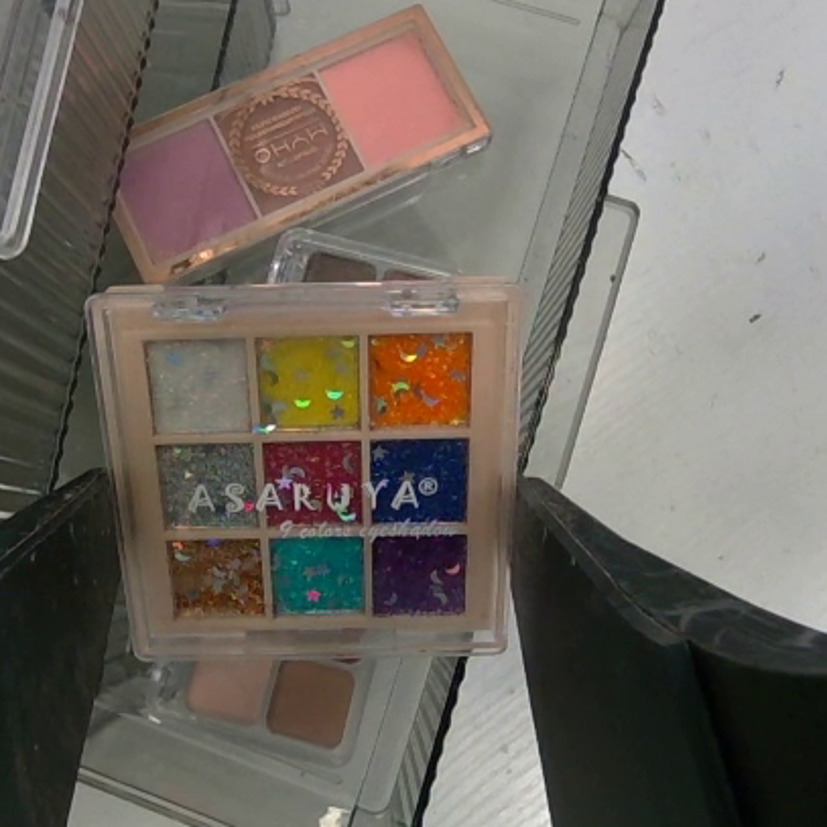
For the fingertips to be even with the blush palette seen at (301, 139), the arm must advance 116 mm.
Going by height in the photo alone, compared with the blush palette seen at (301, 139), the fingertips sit lower.
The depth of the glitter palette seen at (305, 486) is 137 mm.
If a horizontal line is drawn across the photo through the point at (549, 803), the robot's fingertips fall above it.
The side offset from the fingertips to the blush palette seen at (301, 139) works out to 7 mm to the left.
